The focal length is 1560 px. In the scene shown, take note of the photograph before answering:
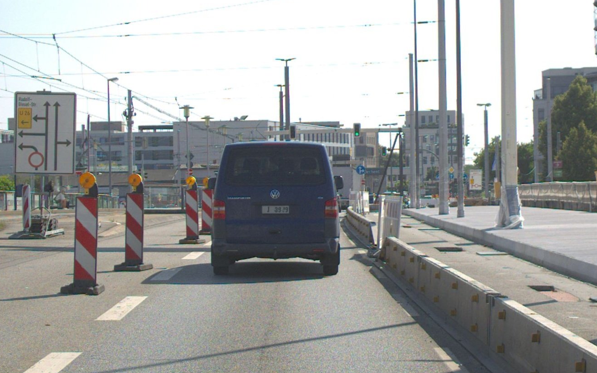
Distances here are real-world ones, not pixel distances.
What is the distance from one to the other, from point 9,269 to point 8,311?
7117 millimetres

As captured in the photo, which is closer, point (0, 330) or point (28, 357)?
point (28, 357)

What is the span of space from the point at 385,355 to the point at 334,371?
3.74 ft

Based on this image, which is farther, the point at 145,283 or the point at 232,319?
the point at 145,283

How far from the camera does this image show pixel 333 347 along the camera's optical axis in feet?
43.5

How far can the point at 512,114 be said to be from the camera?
3804 centimetres

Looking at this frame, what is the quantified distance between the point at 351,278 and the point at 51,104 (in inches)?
693

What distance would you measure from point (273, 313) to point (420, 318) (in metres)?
1.61

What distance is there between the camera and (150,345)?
1344cm

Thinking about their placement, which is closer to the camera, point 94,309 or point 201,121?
point 94,309

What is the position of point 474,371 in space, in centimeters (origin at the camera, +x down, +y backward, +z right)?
(138, -1174, 133)

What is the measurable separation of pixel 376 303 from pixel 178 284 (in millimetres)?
3747

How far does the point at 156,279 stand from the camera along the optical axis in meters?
21.9

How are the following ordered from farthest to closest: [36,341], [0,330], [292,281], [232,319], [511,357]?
[292,281] > [232,319] > [0,330] > [36,341] > [511,357]

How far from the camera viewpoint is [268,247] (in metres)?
21.6

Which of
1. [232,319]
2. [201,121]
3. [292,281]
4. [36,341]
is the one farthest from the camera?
[201,121]

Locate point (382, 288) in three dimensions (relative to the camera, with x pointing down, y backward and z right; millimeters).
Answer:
(1304, -20151, 1085)

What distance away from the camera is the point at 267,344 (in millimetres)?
13610

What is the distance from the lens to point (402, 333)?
14.5m

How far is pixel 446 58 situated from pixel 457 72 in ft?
2.21

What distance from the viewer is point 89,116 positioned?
1487 inches

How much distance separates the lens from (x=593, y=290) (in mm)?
21002

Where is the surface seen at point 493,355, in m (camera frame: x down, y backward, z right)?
(1.35, -12.55, 1.57)
